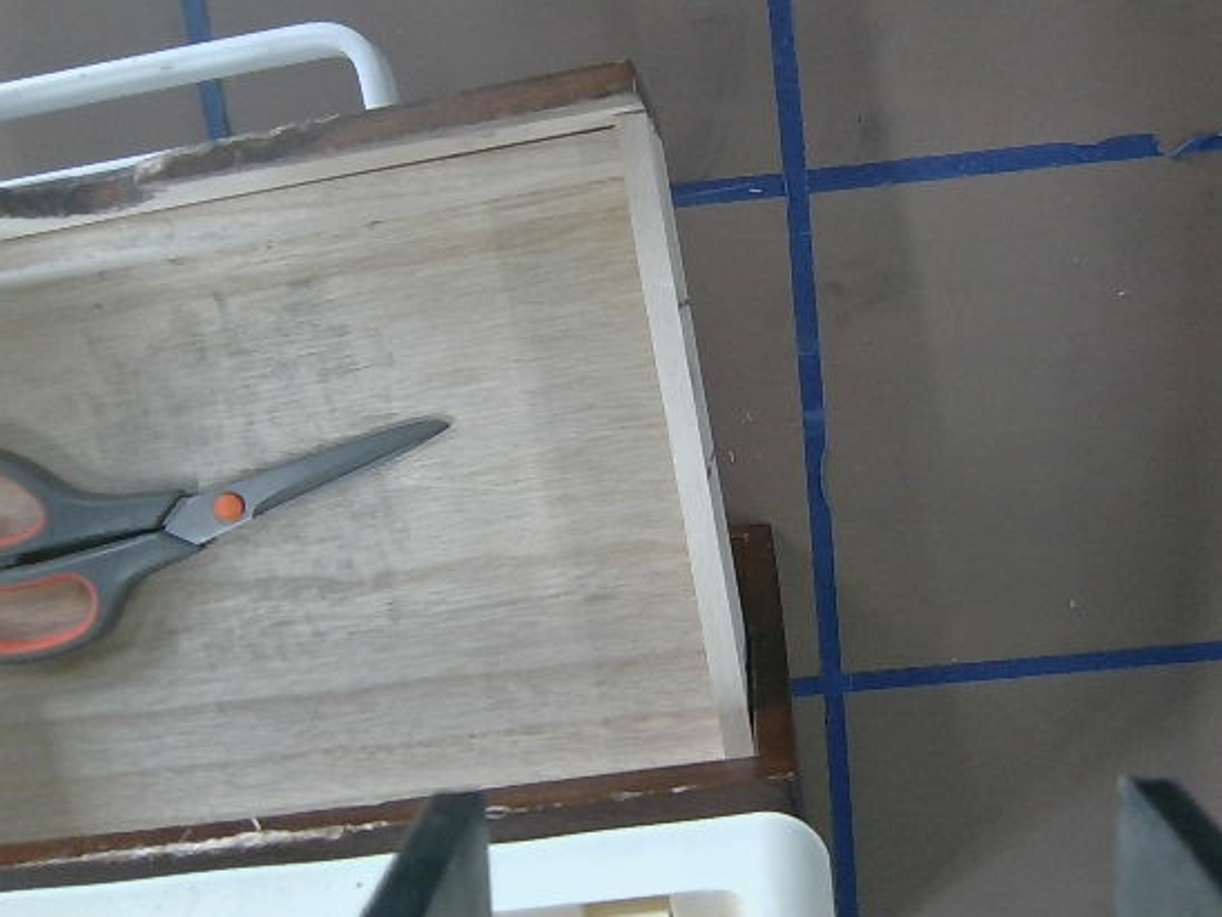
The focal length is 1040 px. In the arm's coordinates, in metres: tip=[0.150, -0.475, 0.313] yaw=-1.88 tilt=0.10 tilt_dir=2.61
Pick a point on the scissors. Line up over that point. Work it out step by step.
Scissors: at (76, 547)
Where the gripper would land: (763, 420)
Offset right in the image ≈ -0.237 m
Offset up in the image ≈ -0.016 m
Image right, in the arm's axes = (cos(yaw), sin(yaw)) = (cos(-1.88), sin(-1.88)) = (-0.304, -0.953)
Image up, in the arm's axes = (-sin(yaw), cos(yaw)) = (0.953, -0.304)
Move = offset right × image right + offset up × image up = -0.237 × (-0.304, -0.953) + (-0.016) × (0.953, -0.304) = (0.057, 0.231) m
Target = tip + move = (0.150, -0.475) + (0.057, 0.231) = (0.207, -0.244) m
Length of the move = √(0.057² + 0.231²) = 0.238 m
Lined up before the move (within 0.02 m)? 0.238 ≥ 0.02, so no
